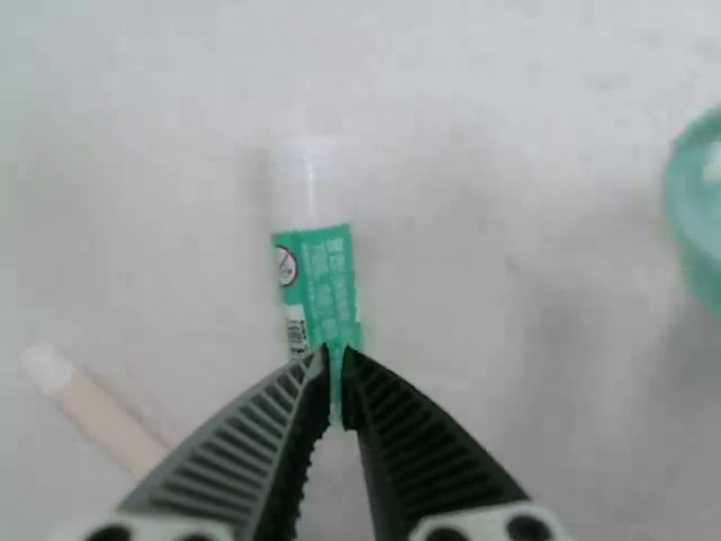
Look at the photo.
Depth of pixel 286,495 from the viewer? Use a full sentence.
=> In this image, the depth of pixel 286,495 is roughly 93 millimetres.
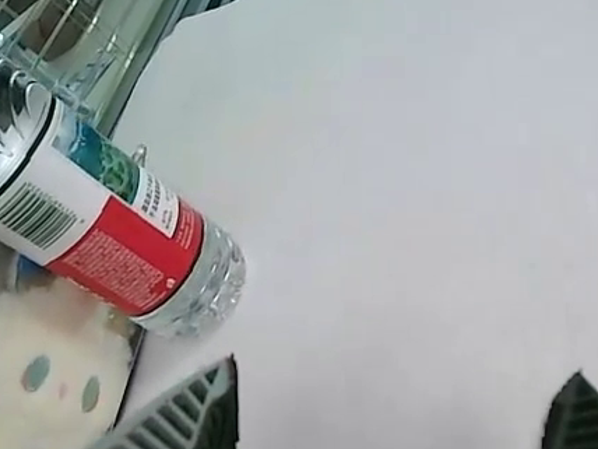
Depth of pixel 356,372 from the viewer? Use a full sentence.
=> In this image, the depth of pixel 356,372 is roughly 226 millimetres.
